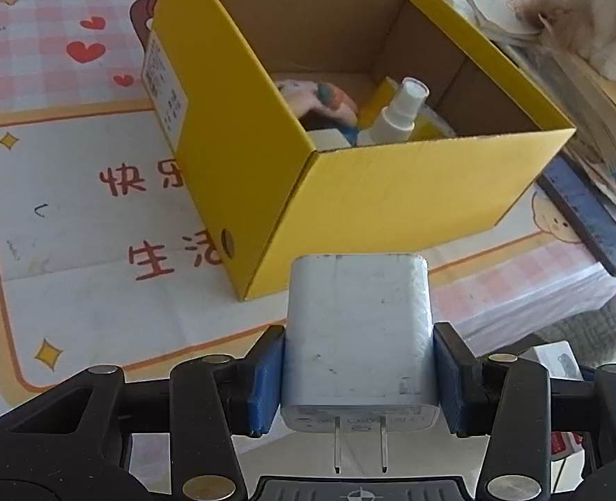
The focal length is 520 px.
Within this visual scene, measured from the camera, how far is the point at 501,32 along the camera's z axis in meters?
0.584

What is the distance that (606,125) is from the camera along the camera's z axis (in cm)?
51.0

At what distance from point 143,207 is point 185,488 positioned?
0.270 metres

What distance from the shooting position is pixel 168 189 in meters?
0.329

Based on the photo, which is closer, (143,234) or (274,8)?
(143,234)

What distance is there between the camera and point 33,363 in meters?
0.230

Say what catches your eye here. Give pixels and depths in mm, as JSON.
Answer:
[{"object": "open yellow cardboard box", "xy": [397, 197], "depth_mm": 281}, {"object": "white plug charger", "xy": [359, 329], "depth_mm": 132}, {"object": "small white spray bottle", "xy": [397, 116], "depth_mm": 285}]

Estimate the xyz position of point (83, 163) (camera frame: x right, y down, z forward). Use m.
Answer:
(-0.148, -0.054, 0.315)

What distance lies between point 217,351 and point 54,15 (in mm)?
343

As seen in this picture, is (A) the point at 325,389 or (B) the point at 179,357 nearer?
(A) the point at 325,389

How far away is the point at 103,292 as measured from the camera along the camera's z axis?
10.59 inches

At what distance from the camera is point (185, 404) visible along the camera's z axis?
0.085 metres

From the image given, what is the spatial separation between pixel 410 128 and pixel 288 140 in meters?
0.096

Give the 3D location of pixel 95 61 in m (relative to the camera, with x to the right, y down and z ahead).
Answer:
(-0.177, -0.149, 0.380)

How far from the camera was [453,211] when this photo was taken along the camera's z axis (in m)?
0.342

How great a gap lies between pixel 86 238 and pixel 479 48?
0.331 meters

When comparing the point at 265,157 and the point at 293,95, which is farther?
the point at 293,95

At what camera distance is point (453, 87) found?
421mm
